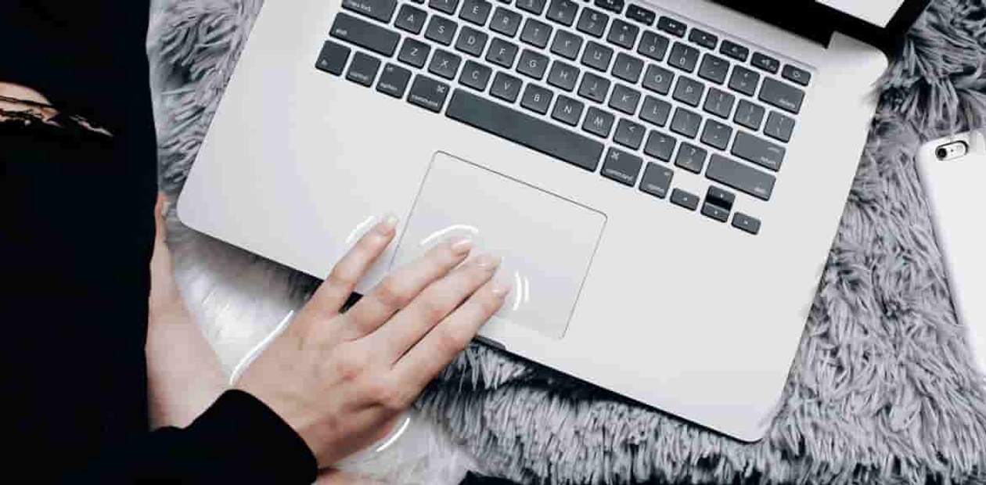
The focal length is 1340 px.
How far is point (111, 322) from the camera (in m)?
0.813
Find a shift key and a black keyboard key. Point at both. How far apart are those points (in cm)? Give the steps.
Shift key: at (365, 34), depth ≈ 77.7 cm
Black keyboard key: at (524, 129), depth ≈ 77.5 cm
Difference in the image plane ≈ 10.8 cm
Depth difference = 77.7 - 77.5 = 0.2 cm
Total distance = √(difference in the image plane² + depth difference²) = √(10.8² + 0.2²) = 10.8 cm
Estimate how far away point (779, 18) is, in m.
0.785
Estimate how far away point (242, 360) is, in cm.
84.6
